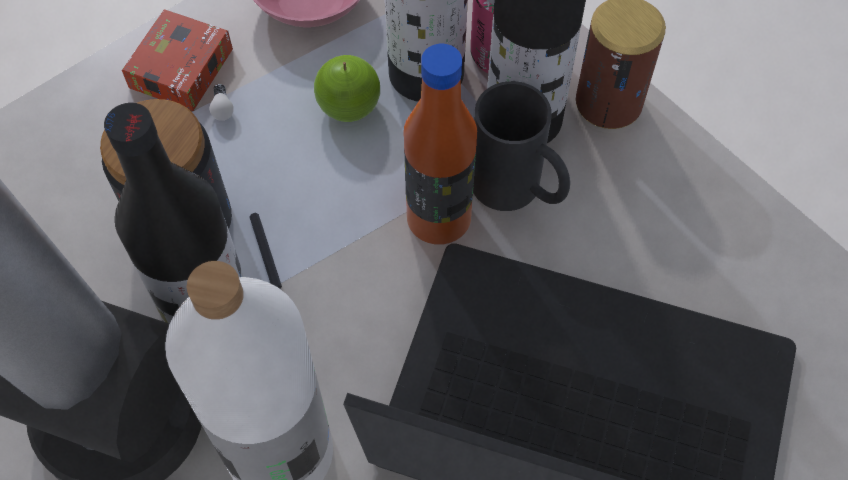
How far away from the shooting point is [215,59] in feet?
3.438

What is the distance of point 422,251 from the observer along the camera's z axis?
967mm

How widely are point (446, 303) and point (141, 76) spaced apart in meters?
0.375

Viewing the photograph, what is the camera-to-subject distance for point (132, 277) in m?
0.955

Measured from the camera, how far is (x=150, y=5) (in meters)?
2.094

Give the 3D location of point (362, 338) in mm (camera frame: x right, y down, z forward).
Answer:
(-54, 86, 925)

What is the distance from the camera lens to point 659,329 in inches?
36.04

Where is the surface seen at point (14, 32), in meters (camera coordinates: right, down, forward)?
(-0.797, -0.404, 2.062)

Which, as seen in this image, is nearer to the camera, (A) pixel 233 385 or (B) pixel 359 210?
(A) pixel 233 385

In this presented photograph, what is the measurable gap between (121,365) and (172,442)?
125mm

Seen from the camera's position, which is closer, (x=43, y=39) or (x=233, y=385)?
(x=233, y=385)

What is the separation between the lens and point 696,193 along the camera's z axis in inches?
39.18

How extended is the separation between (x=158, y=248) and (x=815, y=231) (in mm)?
593

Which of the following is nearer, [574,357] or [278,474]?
[278,474]

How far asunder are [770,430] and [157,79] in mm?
644

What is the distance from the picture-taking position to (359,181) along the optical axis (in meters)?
1.003

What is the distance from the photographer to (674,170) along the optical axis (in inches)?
39.66
